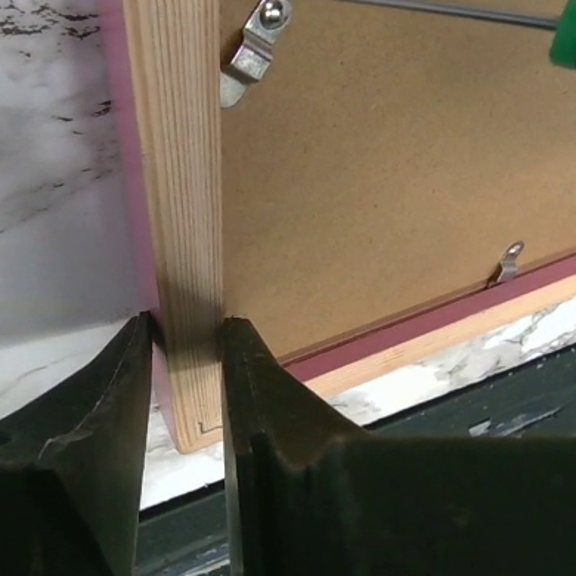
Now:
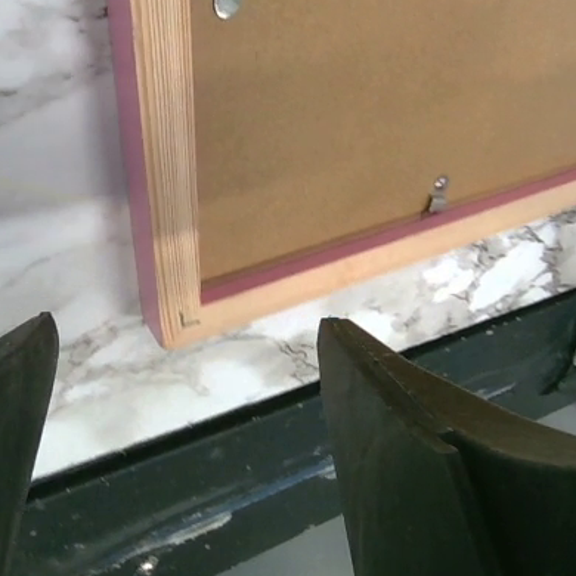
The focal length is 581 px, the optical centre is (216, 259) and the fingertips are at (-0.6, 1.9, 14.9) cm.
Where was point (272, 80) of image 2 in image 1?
[323, 172]
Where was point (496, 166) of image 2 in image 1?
out of view
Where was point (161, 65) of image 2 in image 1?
[180, 192]
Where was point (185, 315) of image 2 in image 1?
[204, 423]
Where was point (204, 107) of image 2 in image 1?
[235, 210]
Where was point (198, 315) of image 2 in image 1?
[219, 420]
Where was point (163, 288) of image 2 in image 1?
[178, 402]
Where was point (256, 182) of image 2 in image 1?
[295, 278]
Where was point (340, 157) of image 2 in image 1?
[399, 240]
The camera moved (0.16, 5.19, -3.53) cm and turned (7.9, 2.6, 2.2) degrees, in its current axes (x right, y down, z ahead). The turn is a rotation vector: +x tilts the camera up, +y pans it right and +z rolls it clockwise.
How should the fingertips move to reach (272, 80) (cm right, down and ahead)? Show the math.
Match in image 1: (323, 172)
Lens distortion: small
With the camera's turn undone = (323, 172) rotated by (-7.9, -2.6, -2.2) degrees = (293, 250)
Disparity in y = 250 − 80 = 170 px
Pixels from centre = 250 − 259 = -9 px
Depth = (focal length × move down − pixels from centre × move ahead) ÷ disparity = (581 × 5.19 − (-9) × (-3.53)) ÷ 170 = (3015.39 − 31.77) ÷ 170 = 2983.62 ÷ 170 = 17.6 cm
Right of the camera = (x − centre x) × depth ÷ focal length = (272 − 216) × 17.6 ÷ 581 = 1.7 cm
Down from the camera = (y − centre y) × depth ÷ focal length = (80 − 259) × 17.6 ÷ 581 = -5.4 cm
From the fingertips = (right, down, depth) − fingertips = (1.7, -5.4, 17.6) − (-0.6, 1.9, 14.9) = (2.3, -7.3, 2.7) cm
Between the fingers? no
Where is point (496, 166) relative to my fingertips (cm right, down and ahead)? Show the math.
Match in image 1: out of view, so can't triangulate
Estimated depth ≈ 24.6 cm
Right of the camera ≈ 12.0 cm
Down from the camera ≈ -4.0 cm
From the fingertips = (right, down, depth) − fingertips = (12.0, -4.0, 24.6) − (-0.6, 1.9, 14.9) = (12.6, -5.9, 9.7) cm
Between the fingers? no
